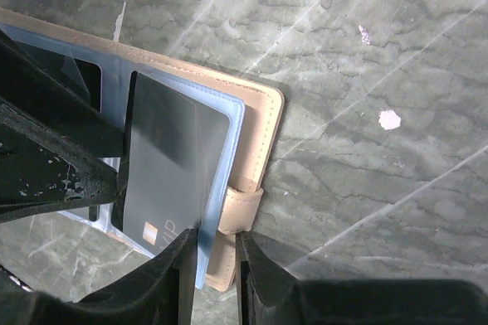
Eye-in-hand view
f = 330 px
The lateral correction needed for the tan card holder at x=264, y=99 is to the right.
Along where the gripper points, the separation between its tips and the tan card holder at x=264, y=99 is 2.6 cm.
